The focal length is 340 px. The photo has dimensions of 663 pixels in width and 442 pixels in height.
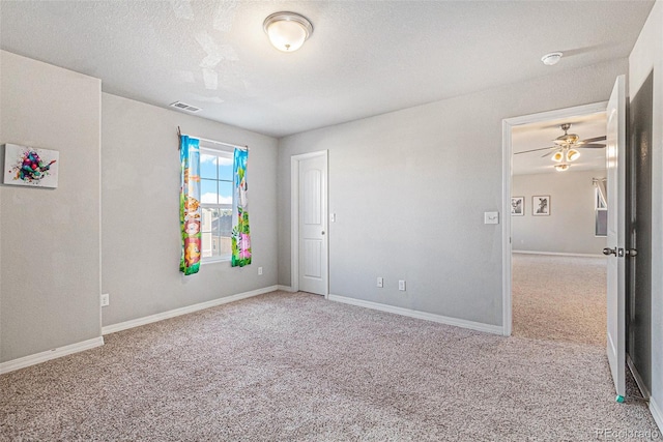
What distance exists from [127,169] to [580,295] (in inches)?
248

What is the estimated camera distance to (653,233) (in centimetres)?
206

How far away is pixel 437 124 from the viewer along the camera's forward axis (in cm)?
382

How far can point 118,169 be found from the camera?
3.58 metres

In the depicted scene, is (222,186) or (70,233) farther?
(222,186)

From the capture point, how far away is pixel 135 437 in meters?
1.82

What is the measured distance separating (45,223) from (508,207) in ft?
13.9

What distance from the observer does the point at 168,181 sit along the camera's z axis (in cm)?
401

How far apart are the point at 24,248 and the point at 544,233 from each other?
11.7m

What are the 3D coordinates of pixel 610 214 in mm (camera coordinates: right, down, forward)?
(2101, -47, 2529)

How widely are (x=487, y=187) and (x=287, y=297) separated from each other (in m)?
3.05

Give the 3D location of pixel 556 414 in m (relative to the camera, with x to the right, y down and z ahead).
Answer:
(1.34, 1.15, 2.00)

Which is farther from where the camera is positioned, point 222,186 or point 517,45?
point 222,186

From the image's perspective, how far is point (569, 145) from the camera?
5.09 meters

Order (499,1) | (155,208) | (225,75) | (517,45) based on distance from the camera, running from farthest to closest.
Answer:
(155,208)
(225,75)
(517,45)
(499,1)

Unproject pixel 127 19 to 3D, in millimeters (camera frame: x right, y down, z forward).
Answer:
(-1334, -1324, 2203)

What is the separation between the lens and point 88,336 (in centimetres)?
309

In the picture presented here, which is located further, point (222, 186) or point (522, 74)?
point (222, 186)

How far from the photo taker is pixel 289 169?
5.30 m

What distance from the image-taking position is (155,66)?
2.88 metres

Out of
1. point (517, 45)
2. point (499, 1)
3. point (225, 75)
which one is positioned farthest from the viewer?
point (225, 75)

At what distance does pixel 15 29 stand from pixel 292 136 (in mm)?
3334

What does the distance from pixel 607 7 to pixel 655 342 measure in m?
2.08
